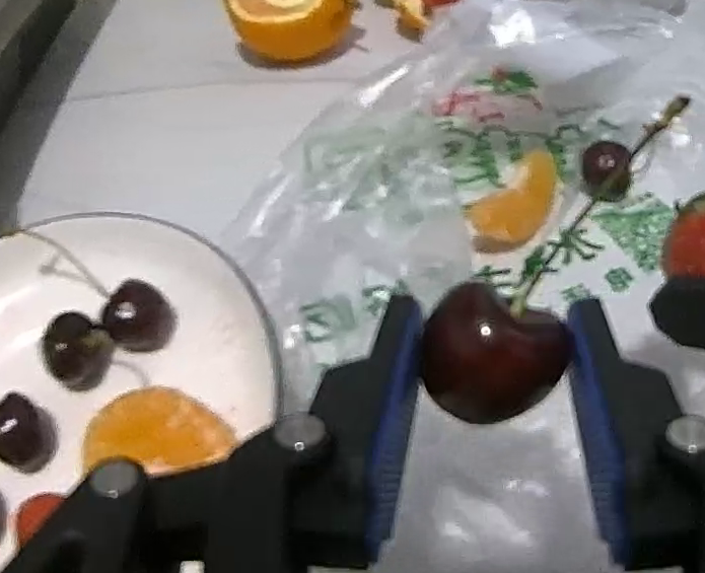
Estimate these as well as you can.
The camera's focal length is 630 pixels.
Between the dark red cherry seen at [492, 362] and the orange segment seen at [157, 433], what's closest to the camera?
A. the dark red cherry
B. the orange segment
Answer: A
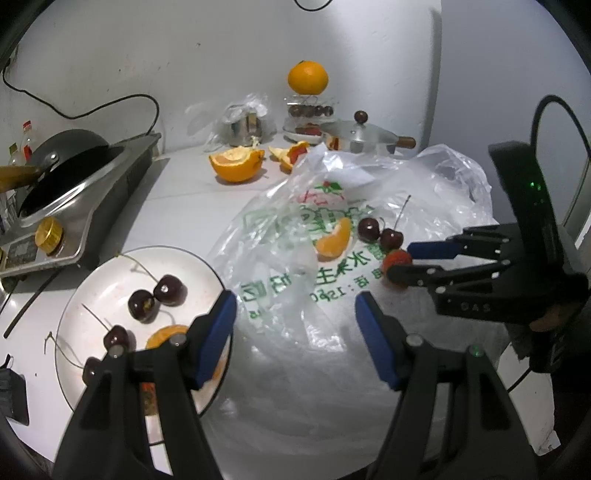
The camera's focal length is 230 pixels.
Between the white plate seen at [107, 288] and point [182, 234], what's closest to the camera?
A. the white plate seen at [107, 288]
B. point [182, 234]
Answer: A
